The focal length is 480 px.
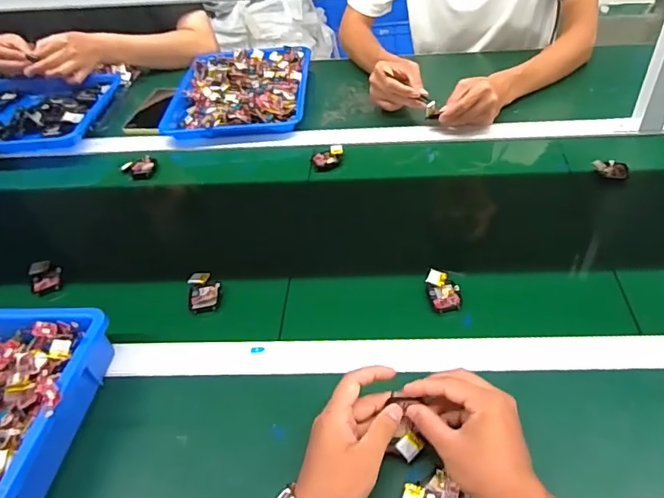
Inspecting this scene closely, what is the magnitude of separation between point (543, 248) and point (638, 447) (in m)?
0.756

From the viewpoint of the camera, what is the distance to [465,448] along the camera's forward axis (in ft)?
1.220

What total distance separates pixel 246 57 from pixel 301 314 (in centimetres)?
62.5

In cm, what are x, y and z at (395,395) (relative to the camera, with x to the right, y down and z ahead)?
(5.9, 13.4, 43.6)

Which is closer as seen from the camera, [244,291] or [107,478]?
[107,478]

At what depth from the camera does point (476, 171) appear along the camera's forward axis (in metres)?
0.835

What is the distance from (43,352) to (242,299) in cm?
20.4

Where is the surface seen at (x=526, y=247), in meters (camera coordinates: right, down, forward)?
(0.477, -0.003, 1.132)

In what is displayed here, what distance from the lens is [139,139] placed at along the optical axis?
871 millimetres

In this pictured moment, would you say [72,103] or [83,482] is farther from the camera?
[72,103]

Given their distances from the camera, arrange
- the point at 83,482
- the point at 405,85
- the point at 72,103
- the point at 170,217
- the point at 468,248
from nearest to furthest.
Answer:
the point at 83,482 → the point at 405,85 → the point at 72,103 → the point at 468,248 → the point at 170,217

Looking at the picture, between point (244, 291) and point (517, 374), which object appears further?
point (244, 291)

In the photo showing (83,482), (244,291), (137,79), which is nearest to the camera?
(83,482)

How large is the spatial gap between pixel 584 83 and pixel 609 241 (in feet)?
0.999

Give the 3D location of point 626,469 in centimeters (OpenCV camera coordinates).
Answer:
(27.0, 20.2, 40.7)

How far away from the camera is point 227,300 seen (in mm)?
618

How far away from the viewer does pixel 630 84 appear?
803 mm

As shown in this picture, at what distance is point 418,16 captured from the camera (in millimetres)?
1000

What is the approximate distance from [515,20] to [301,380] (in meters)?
0.823

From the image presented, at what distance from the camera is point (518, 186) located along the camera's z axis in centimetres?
110.2

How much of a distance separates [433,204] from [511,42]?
43.8cm

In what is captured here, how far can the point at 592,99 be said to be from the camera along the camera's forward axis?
82.2 centimetres

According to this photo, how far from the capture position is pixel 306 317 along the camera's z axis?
62.7 cm
